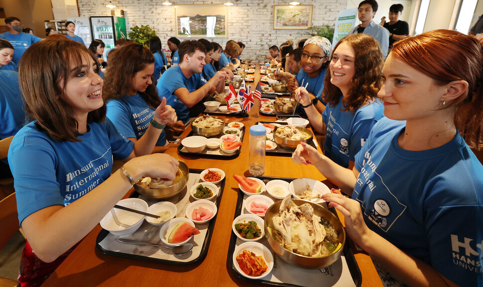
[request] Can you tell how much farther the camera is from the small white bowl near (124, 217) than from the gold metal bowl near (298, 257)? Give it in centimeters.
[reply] 15.8
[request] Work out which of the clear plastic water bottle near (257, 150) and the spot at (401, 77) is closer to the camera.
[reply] spot at (401, 77)
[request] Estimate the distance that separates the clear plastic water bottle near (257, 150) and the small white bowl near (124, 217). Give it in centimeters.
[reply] 49.7
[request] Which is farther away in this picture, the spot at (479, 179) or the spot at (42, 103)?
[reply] spot at (42, 103)
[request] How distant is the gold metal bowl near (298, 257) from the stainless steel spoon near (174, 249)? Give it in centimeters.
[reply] 29.9
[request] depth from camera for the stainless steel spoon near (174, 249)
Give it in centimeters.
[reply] 67.6
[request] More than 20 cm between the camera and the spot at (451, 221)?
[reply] Yep.
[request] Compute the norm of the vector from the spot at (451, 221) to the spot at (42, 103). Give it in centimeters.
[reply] 99.8
